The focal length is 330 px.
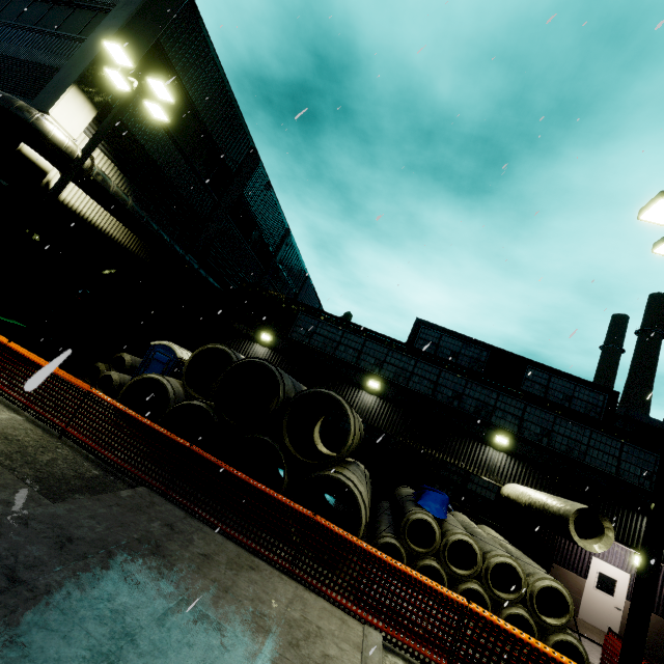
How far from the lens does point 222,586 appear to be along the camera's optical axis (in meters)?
4.98

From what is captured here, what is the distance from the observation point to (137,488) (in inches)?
266

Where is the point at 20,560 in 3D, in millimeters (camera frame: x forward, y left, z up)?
(3773, 3543, -2600)

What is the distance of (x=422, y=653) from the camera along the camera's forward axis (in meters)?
5.55

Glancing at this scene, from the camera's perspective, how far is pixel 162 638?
3.65m

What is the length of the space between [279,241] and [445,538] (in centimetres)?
2309

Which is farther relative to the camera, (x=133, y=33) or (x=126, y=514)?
(x=133, y=33)

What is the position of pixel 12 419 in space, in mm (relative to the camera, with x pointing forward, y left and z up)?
(7504, 7211, -1982)

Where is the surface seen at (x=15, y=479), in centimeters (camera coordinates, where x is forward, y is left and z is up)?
(516, 493, -230)

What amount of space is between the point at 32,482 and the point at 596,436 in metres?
18.5

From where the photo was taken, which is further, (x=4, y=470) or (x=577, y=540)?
(x=577, y=540)

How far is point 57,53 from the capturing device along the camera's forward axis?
11.5 metres

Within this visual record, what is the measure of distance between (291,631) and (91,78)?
15778 millimetres

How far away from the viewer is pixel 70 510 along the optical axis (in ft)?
16.6

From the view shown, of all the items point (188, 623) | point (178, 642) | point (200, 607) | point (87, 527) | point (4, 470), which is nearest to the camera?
point (178, 642)

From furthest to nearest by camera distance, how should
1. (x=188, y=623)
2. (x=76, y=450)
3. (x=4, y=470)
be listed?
(x=76, y=450), (x=4, y=470), (x=188, y=623)

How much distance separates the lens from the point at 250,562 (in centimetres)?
600

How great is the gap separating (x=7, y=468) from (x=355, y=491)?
6.70 m

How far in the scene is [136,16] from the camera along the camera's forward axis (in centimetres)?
1138

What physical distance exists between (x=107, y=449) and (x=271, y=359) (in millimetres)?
9845

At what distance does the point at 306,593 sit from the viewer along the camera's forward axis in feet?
19.2

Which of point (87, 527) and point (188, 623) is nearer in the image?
point (188, 623)

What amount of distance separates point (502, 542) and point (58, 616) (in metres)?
12.2
